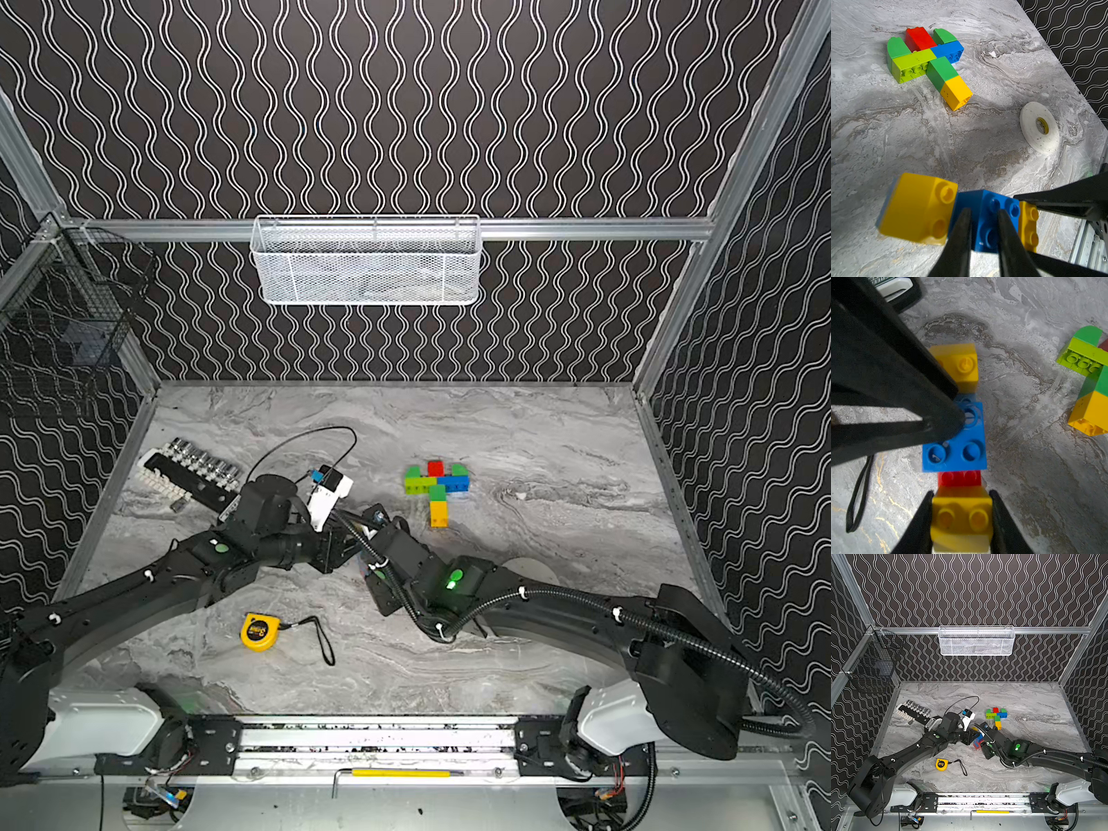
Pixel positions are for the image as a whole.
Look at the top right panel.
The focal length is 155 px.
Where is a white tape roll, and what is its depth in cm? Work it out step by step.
Location: (1040, 127)
Endpoints: (1026, 104), (1052, 152)
Size in pixels = sqrt((1052 - 1026)^2 + (152 - 104)^2) = 55 px
Physical size ≈ 11.8 cm
Distance from the camera = focal length * physical size / size in pixels = 155 * 11.8 / 55 = 33.3 cm
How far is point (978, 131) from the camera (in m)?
0.282
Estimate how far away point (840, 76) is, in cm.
20.2
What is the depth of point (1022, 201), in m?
0.134
